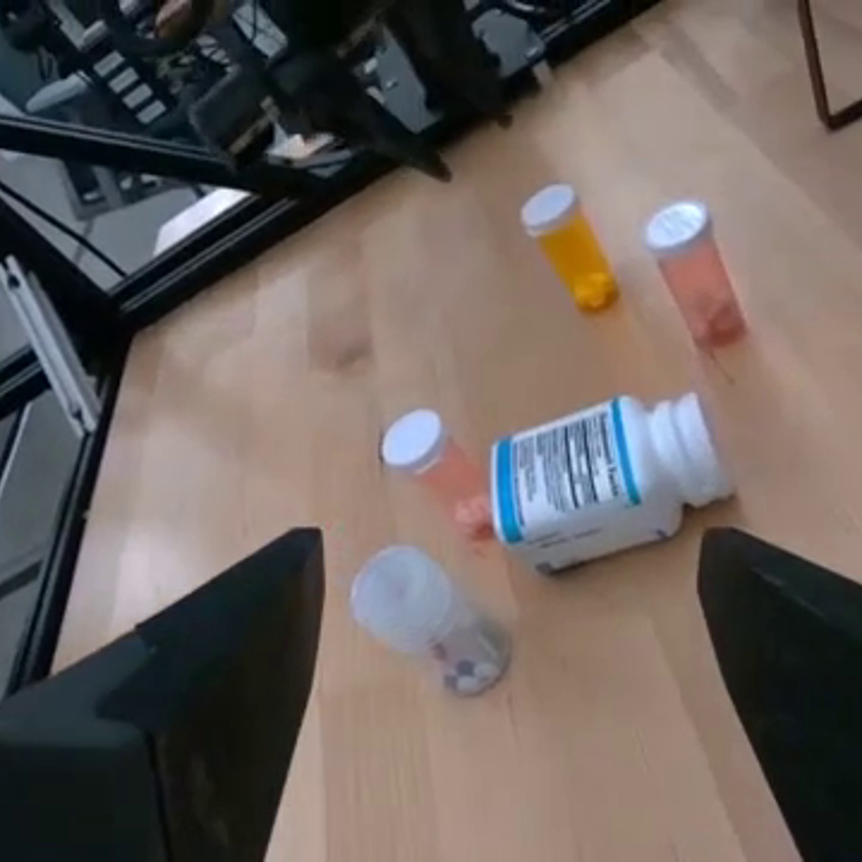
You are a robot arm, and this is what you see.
Which edge should a side-to-side scan start from, left or right, if the small orange bottle at (551, 214) is meant to come ahead of the pink bottle at (681, 235)?
Left
Suppose the small orange bottle at (551, 214) leans over sideways onto the pink bottle at (681, 235). Which side of the small orange bottle at (551, 214) should be propped, left or right, camera's view?
Right
Stitching this image onto the right end of a panorama, would the white bottle at (599, 475) sit nearer the stitch line than the far edge?
No
